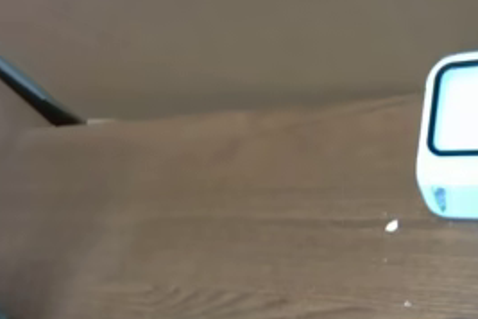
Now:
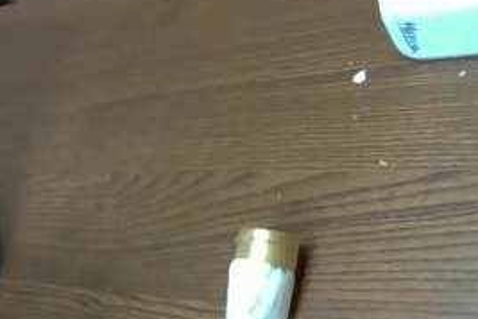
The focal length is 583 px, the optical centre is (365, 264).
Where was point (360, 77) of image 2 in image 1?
[393, 227]
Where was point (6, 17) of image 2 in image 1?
[73, 135]
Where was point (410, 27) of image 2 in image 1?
[441, 192]
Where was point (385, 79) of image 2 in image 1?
[415, 231]
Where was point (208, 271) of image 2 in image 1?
out of view
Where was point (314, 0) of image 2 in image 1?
[356, 157]
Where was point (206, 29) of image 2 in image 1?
[257, 169]
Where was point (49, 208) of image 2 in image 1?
[87, 310]
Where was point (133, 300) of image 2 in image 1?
out of view
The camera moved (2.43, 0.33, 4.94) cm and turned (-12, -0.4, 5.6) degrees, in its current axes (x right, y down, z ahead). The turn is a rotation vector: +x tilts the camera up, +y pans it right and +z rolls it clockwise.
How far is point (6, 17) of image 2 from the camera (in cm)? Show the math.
In image 1: (73, 135)
Lens distortion: too large to triangulate
Depth ≈ 80.0 cm
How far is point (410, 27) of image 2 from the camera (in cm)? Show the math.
In image 1: (441, 192)
Lens distortion: small
Without the rotation = (441, 192) rotated by (12, 0.4, -5.6) degrees = (435, 55)
Shift in y = 55 - 27 = 28 px
Pixels from centre = 55 - 264 = -209 px
Depth = (focal length * move down - pixels from centre * move ahead) / shift = (583 * 0.33 - (-209) * 4.94) / 28 = (192.39 - (-1032.46)) / 28 = 1224.85 / 28 = 43.7 cm
